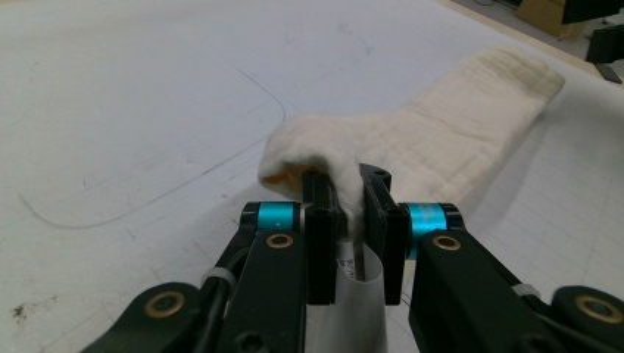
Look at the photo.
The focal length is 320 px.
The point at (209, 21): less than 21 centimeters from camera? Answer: no
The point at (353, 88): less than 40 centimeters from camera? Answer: yes
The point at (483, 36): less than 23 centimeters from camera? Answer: no
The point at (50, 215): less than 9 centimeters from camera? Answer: no
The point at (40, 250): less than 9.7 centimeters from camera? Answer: no
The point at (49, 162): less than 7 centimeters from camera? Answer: no
